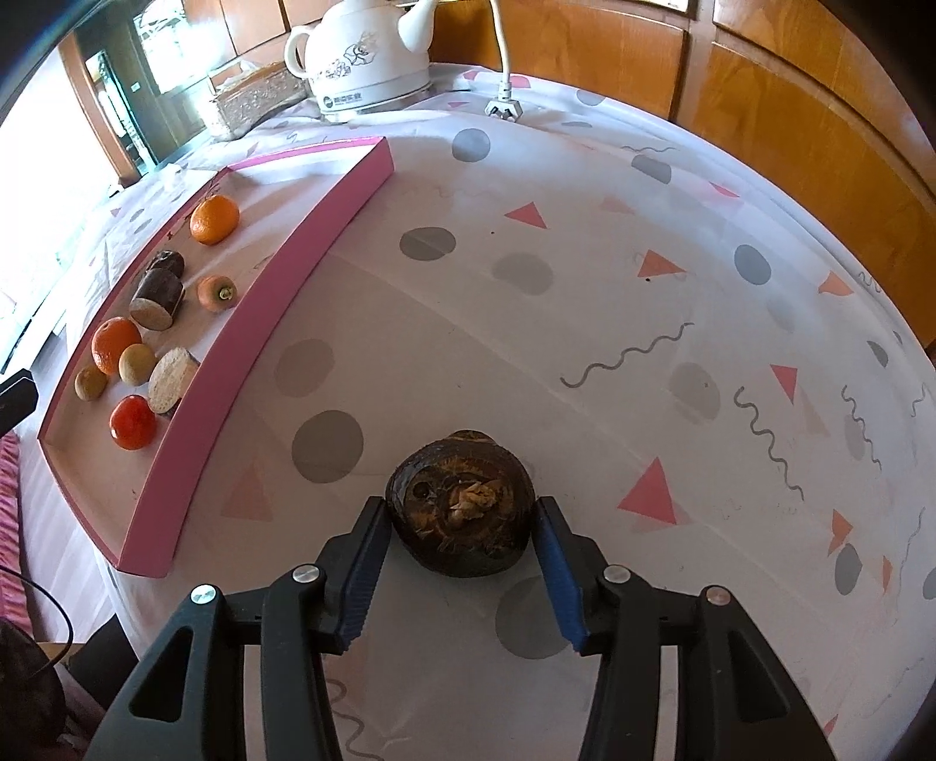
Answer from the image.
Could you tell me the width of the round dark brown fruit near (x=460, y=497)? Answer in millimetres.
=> About 45mm.
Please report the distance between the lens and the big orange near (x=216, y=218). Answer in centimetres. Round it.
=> Close to 19cm.
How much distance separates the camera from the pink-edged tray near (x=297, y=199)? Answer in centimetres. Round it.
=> The camera is 22cm from the pink-edged tray near (x=297, y=199).
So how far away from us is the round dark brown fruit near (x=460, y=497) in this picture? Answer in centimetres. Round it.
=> The depth is 10cm.
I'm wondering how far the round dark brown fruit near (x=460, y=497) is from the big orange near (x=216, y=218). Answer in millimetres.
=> Looks like 259mm.
